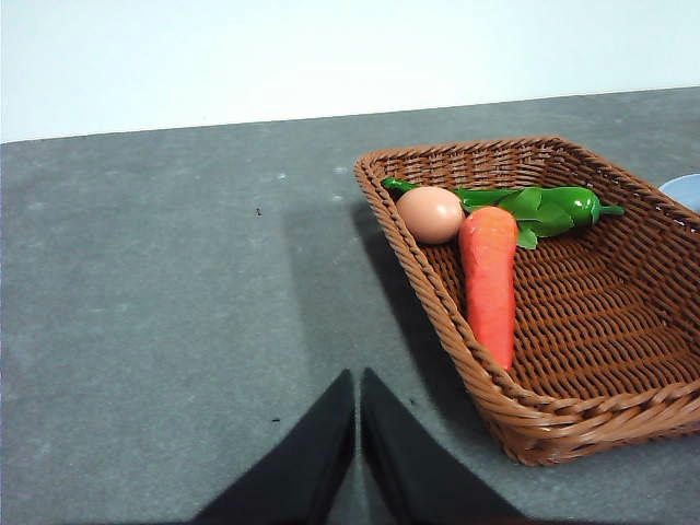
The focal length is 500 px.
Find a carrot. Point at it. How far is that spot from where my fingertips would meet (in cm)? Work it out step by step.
Where the fingertips would meet: pixel (362, 382), depth ≈ 12.3 cm
Carrot: pixel (489, 229), depth ≈ 33.3 cm
Ahead = object depth − fingertip depth = 33.3 − 12.3 = 21.0 cm
Right of the fingertips ≈ 8.7 cm
Down from the fingertips ≈ -5.2 cm
Straight-line distance = √(ahead² + right² + down²) = √(21.0² + 8.7² + (-5.2)²) = 23.3 cm
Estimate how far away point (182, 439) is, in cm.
25.6
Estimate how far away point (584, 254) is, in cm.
37.5
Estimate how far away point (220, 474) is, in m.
0.238
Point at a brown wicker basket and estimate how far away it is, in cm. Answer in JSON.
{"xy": [604, 376], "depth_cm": 27.2}
